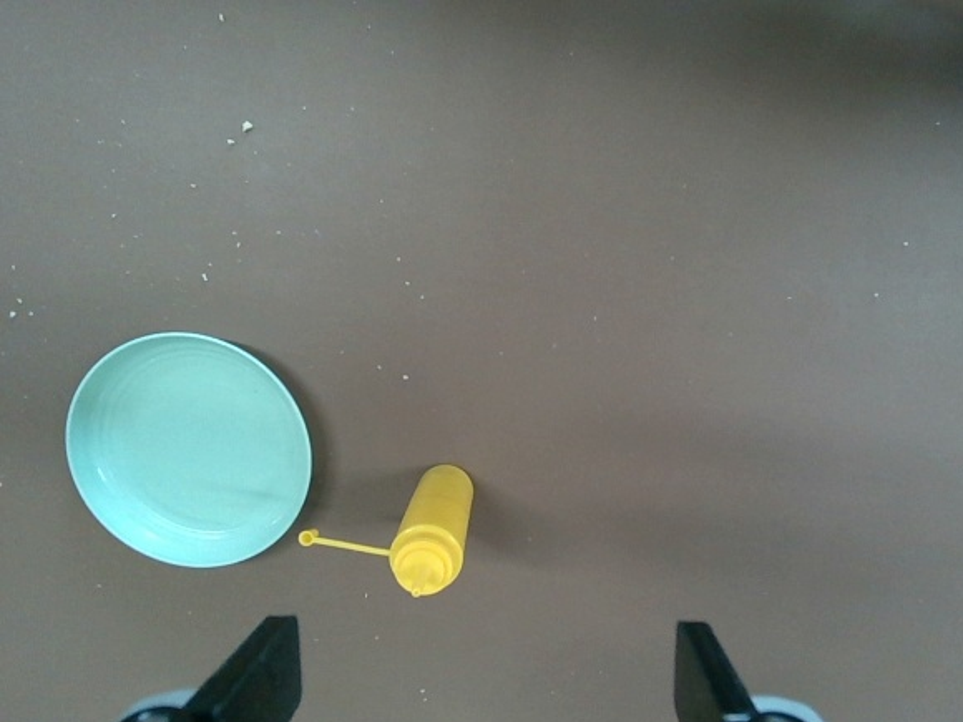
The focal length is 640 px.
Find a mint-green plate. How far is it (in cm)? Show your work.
Pixel: (186, 435)
Endpoints: (100, 361), (277, 538)
Size in pixels = sqrt((277 - 100)**2 + (538 - 361)**2) = 250 px
True size ~ 19.8 cm
Distance from the camera = focal length * true size / size in pixels = 640 * 19.8 / 250 = 50.7 cm
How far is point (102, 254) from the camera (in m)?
0.51
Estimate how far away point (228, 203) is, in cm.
50.6
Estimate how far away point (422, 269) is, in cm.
51.8
